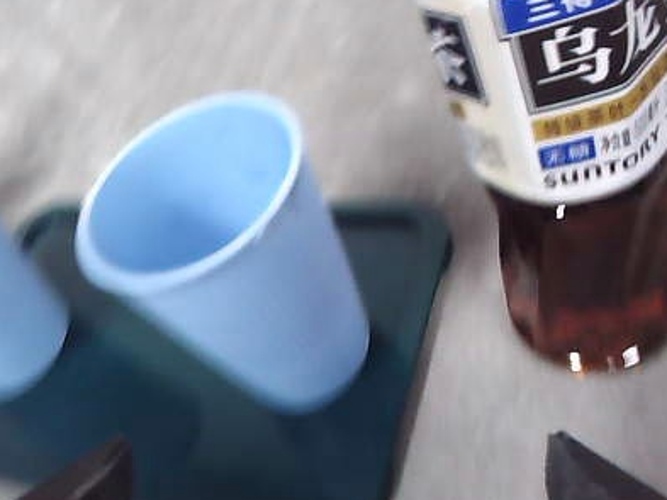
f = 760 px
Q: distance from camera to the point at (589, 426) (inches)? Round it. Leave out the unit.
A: 11
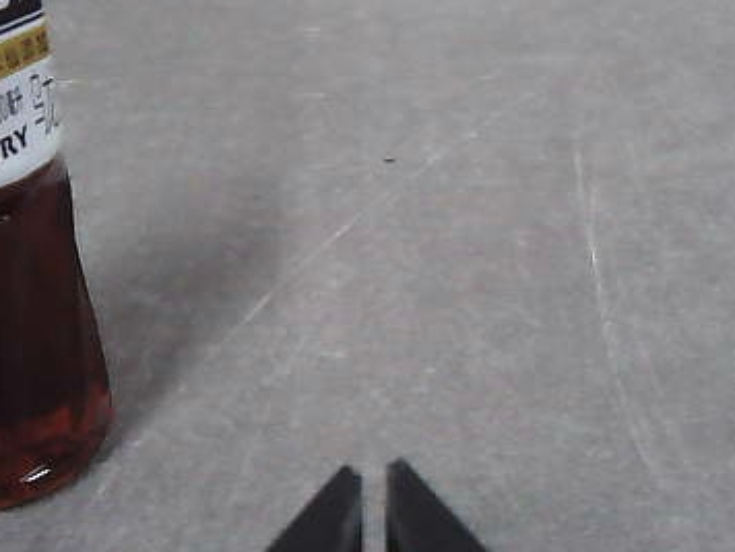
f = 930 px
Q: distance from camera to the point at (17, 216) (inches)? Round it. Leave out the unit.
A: 9
